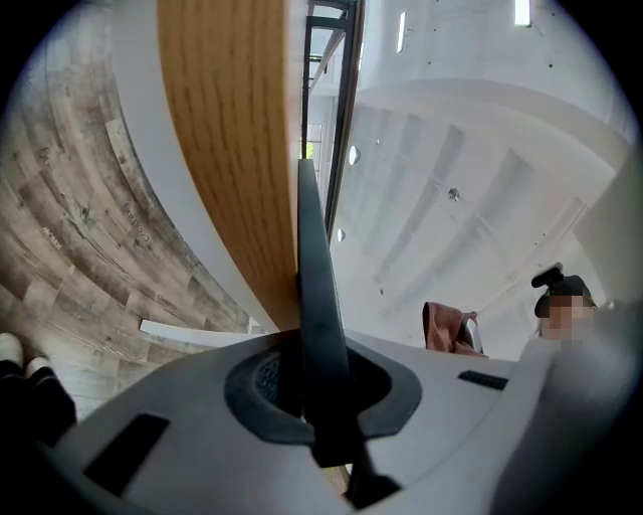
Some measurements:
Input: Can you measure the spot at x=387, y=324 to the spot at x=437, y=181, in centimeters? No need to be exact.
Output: 455 cm
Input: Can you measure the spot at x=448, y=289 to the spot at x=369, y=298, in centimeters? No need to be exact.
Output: 339 cm
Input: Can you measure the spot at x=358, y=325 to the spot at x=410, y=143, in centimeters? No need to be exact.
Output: 638 cm
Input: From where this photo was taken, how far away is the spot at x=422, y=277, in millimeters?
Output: 3365 mm
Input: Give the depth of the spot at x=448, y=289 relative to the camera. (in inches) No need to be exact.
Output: 101 in
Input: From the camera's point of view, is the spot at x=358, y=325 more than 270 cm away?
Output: Yes
